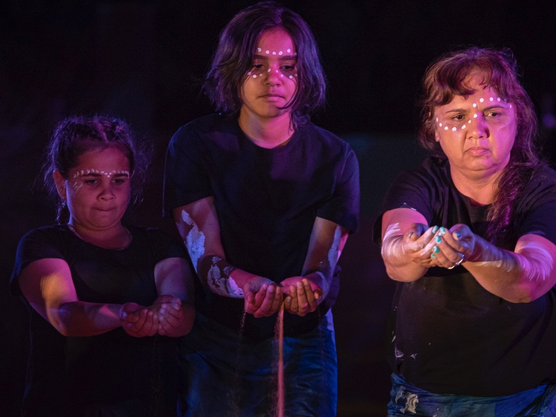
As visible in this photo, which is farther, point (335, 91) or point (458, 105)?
point (335, 91)

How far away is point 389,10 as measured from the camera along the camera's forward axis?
526 cm

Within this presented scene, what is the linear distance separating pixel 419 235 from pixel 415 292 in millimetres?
606

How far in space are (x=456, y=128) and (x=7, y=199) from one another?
213cm

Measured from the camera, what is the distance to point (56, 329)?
4129mm

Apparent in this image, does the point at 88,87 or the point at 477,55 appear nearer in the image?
the point at 477,55

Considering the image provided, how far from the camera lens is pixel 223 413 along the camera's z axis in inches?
165

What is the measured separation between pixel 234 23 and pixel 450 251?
71.0 inches

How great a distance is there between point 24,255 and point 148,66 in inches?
49.8

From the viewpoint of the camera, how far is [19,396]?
502 cm

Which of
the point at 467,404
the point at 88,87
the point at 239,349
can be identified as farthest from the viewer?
the point at 88,87

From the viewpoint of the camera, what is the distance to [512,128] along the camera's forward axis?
3687 mm

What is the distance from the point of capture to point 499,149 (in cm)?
361

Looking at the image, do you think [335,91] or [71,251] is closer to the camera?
[71,251]

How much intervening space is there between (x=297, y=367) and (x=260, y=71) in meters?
1.01

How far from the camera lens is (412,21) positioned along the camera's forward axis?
17.1 feet

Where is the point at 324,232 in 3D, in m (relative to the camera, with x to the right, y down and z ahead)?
(0.16, 0.08, 4.27)

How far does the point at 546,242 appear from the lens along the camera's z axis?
3224mm

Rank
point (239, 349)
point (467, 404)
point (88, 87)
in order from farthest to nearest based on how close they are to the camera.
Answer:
point (88, 87) > point (239, 349) > point (467, 404)

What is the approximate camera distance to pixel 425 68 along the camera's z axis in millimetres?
5077

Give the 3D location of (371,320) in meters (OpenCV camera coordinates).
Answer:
(0.40, 0.48, 5.40)

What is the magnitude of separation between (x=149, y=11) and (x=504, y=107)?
79.2 inches

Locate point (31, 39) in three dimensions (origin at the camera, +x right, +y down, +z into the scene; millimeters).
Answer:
(-995, -682, 5108)
